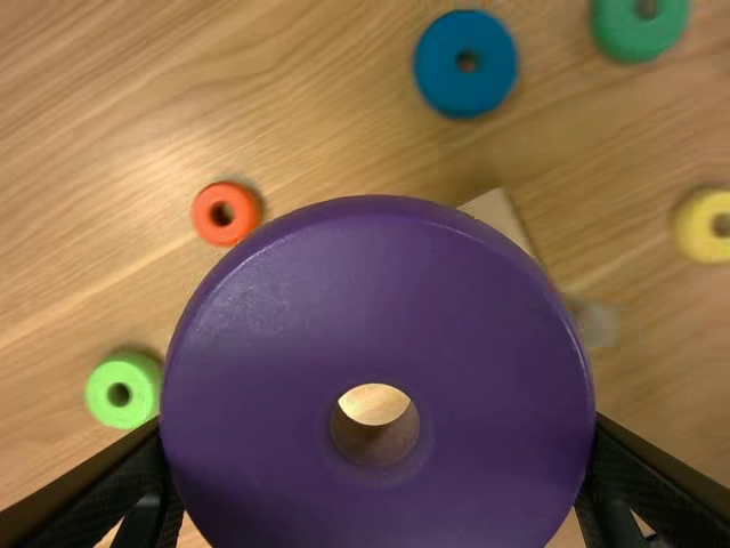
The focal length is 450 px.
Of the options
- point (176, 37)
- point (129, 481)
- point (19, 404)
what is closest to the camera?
point (129, 481)

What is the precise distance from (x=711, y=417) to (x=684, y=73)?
0.24 meters

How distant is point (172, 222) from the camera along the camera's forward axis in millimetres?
312

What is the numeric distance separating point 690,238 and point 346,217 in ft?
1.00

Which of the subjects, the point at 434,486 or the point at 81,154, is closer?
the point at 434,486

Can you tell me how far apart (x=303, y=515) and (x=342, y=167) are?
256mm

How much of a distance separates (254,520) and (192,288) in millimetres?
261

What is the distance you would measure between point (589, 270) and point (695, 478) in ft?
0.89

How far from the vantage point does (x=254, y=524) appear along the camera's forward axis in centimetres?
7.9

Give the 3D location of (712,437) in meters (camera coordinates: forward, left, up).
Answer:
(0.317, -0.246, -0.119)

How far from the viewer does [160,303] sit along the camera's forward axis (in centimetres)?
31.7

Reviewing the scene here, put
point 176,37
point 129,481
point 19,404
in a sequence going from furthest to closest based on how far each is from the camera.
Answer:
point 19,404, point 176,37, point 129,481

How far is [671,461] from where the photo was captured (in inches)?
2.54

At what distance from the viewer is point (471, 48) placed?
28.0cm

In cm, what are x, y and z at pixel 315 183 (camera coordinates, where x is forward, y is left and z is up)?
(30.8, 3.7, 6.1)

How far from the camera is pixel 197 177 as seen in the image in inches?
12.16

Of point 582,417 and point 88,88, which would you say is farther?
point 88,88

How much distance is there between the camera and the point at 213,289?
0.07 m

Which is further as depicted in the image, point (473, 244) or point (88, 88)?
point (88, 88)

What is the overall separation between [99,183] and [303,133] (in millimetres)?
148

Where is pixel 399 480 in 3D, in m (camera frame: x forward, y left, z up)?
(0.078, -0.005, -0.036)

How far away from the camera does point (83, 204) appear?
0.31m

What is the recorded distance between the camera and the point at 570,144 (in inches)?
11.92
